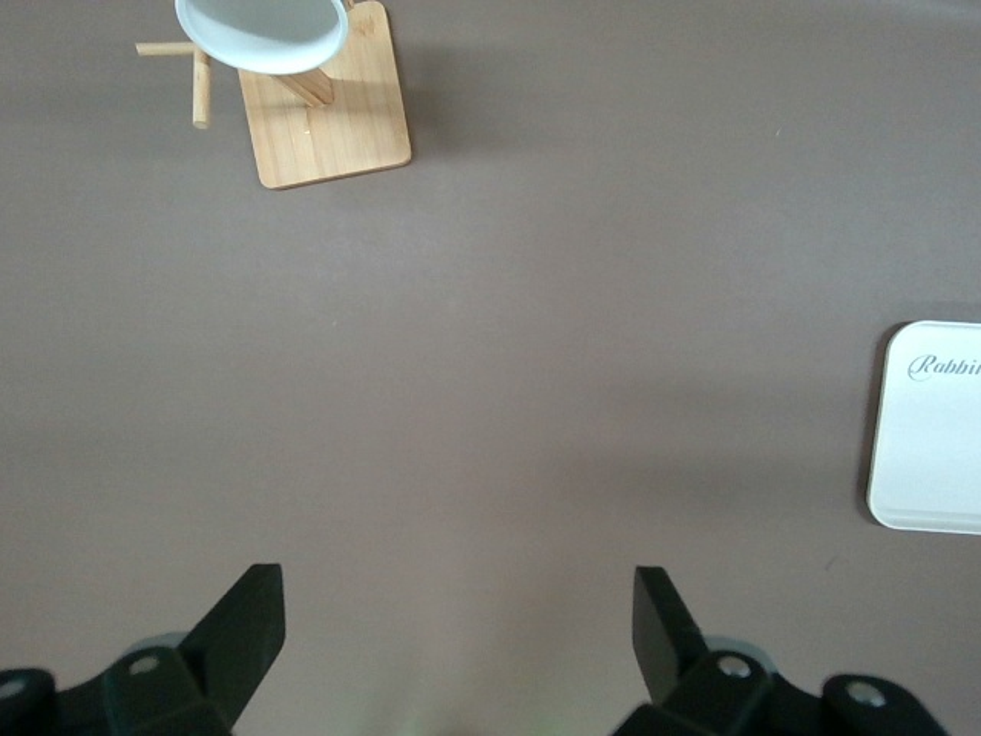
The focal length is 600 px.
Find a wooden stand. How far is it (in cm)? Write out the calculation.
Position in the image: (304, 144)
Opposite edges: (245, 110), (397, 81)
Apparent span = √((397 − 245)² + (110 − 81)²) = 155 px
True span ≈ 16.1 cm
Distance = focal length × true span / apparent span = 600 × 16.1 / 155 = 62.3 cm
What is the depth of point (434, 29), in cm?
59.7
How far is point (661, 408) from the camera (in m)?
0.63
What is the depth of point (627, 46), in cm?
59.1
